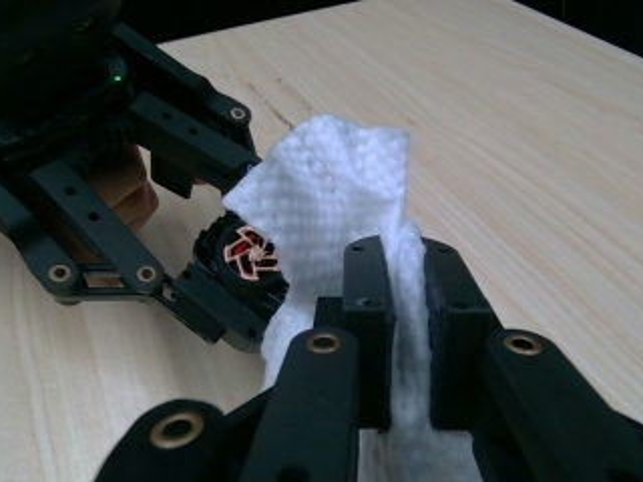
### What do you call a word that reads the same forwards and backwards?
A palindrome

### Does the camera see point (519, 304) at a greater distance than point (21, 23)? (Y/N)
Y.

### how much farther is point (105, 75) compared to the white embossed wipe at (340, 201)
Relative to the white embossed wipe at (340, 201), point (105, 75) is further back by 24 mm.

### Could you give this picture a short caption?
Robot gripper holding a white wipe

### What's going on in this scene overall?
Black gripper jaws in the foreground are pinching a white, textured cloth or wipe above a pale wood-grain table. Behind it on the left is another black mechanical arm or gripper, next to a round black part with copper-coloured spokes. Part of a hand is visible behind that mechanism.

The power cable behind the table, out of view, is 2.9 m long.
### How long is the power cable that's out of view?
2.9 m

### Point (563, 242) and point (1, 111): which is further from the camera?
Looking at point (563, 242) and point (1, 111), the one further back is point (563, 242).

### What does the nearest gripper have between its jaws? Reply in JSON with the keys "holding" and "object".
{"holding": true, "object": "white textured wipe"}

